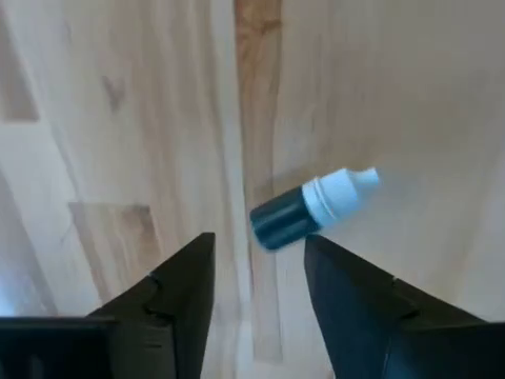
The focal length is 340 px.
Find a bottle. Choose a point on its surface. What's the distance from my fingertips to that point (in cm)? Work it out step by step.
Where the fingertips would meet: pixel (266, 252), depth: about 11.0 cm
Bottle: pixel (320, 203), depth: about 12.8 cm
Forward = object depth - fingertip depth = 12.8 - 11.0 = 1.8 cm
Right of the fingertips: about 2.2 cm
Down from the fingertips: about -1.5 cm
Total distance = sqrt(forward^2 + right^2 + down^2) = sqrt(1.8^2 + 2.2^2 + (-1.5)^2) = 3.2 cm
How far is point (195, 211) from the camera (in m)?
0.152
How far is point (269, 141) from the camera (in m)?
0.130
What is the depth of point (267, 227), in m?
0.134
